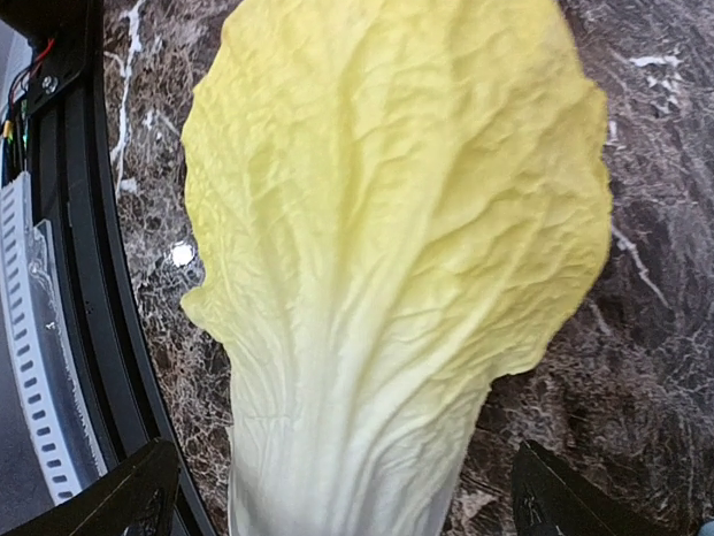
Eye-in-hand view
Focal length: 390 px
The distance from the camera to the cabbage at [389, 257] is 72 mm.
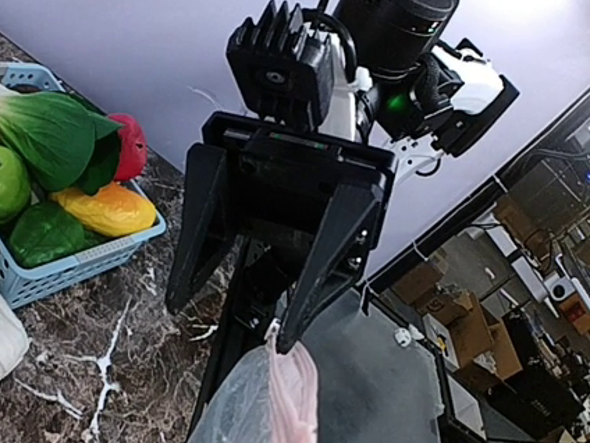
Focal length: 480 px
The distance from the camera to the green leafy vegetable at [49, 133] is 395 mm.
